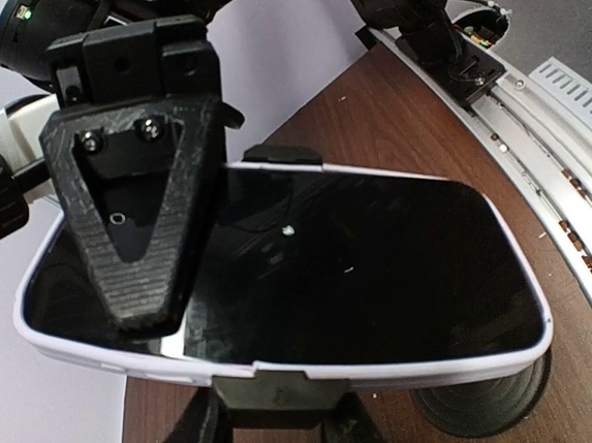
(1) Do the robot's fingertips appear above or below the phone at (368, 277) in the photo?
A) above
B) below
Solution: B
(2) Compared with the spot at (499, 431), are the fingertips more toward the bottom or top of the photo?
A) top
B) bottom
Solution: A
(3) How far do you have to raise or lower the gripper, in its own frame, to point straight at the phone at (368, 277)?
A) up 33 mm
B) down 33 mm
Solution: A
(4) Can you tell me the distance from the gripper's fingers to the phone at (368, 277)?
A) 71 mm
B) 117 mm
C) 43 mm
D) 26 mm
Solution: C
